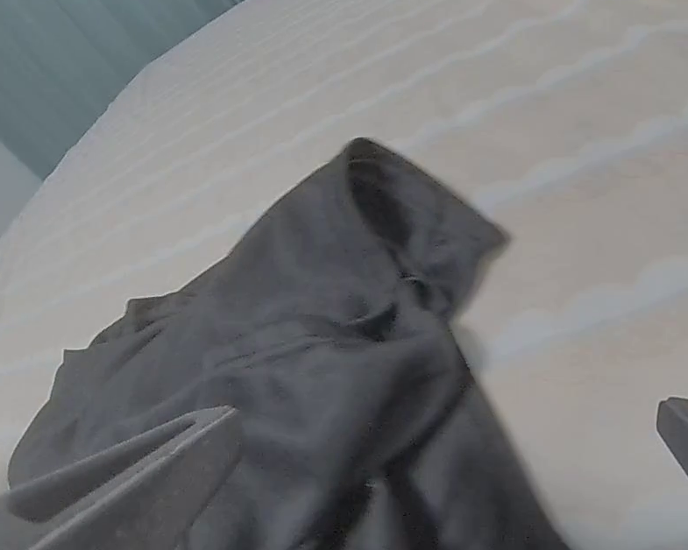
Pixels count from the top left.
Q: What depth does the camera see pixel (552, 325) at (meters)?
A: 0.159
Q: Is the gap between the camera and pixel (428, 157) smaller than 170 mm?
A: No.
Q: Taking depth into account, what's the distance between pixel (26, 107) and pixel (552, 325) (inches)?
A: 103.6
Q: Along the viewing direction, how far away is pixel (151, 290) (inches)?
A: 14.4
